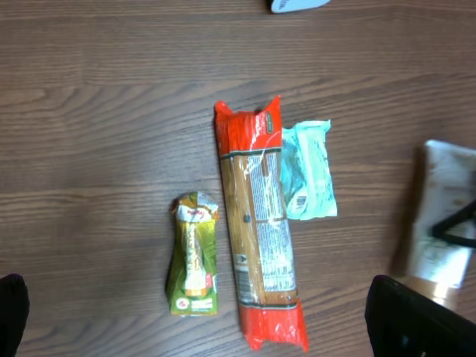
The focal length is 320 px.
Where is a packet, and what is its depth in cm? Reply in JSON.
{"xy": [248, 130], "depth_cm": 37.2}
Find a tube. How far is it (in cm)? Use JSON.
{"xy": [455, 163], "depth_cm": 41.2}
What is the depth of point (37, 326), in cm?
37.8
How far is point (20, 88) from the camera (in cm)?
38.4
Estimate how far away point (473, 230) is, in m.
0.368
